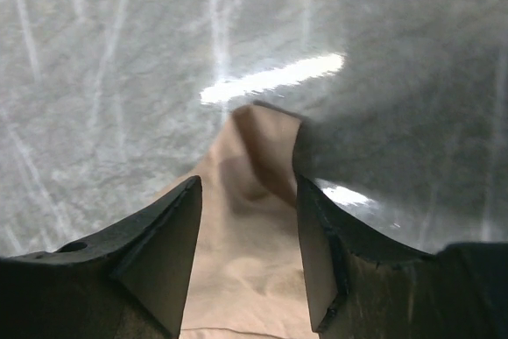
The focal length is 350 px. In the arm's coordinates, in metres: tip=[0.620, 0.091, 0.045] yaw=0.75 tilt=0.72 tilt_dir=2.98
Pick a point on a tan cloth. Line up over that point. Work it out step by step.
Tan cloth: pixel (246, 307)
Going straight down, the gripper lands at: (267, 168)
Error right in the picture ≈ -0.016 m
Error up in the picture ≈ -0.097 m
Picture right, in the arm's axes = (cos(yaw), sin(yaw)) = (cos(0.75), sin(0.75)) = (0.732, 0.682)
Picture up, in the arm's axes = (-sin(yaw), cos(yaw)) = (-0.682, 0.732)
Move = error right × picture right + error up × picture up = -0.016 × (0.732, 0.682) + (-0.097) × (-0.682, 0.732) = (0.054, -0.082) m
Target = tip + move = (0.620, 0.091) + (0.054, -0.082) = (0.674, 0.009) m
Length of the move = √(0.054² + (-0.082)²) = 0.098 m
Lined up before moving (within 0.02 m)? 0.098 ≥ 0.02, so no
